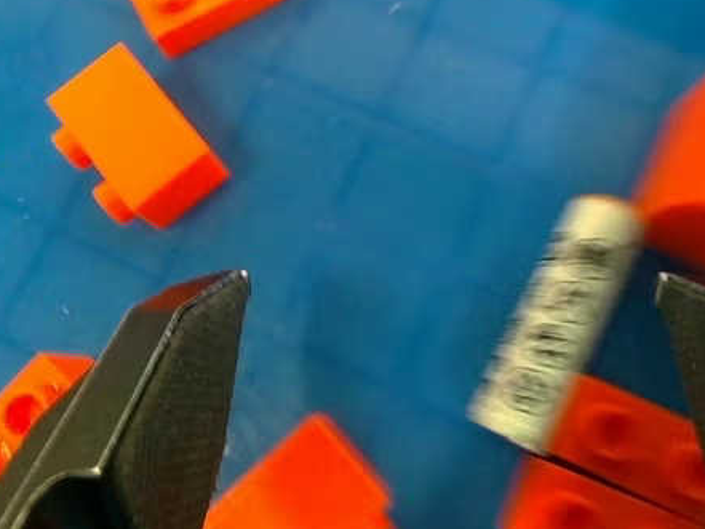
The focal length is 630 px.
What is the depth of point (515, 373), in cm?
11.2
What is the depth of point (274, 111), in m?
0.138
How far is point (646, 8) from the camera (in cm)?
14.0
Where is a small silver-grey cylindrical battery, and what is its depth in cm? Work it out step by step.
Pixel: (557, 322)
Edges: (502, 437), (617, 198)
Apparent size = √((617 - 502)² + (437 - 198)²) = 265 px
Physical size ≈ 4.8 cm
Distance from the camera = focal length × physical size / apparent size = 630 × 4.8 / 265 = 11.4 cm
